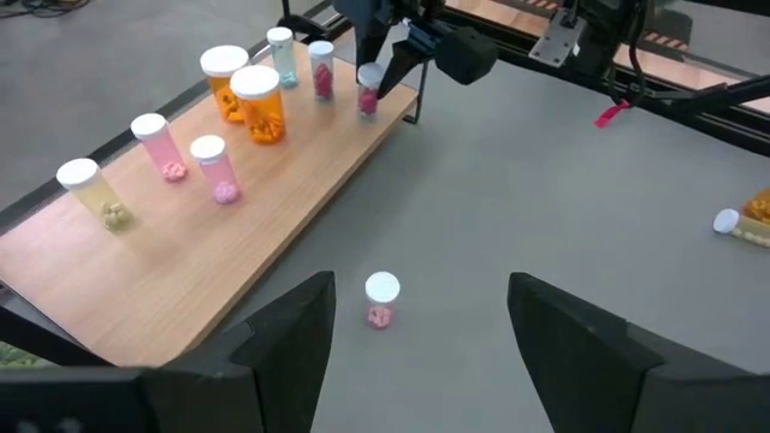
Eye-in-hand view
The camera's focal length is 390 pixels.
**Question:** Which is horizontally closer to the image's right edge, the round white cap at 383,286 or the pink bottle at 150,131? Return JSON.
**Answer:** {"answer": "the round white cap"}

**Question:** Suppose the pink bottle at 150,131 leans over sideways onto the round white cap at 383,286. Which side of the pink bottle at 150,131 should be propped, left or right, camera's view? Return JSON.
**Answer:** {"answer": "right"}

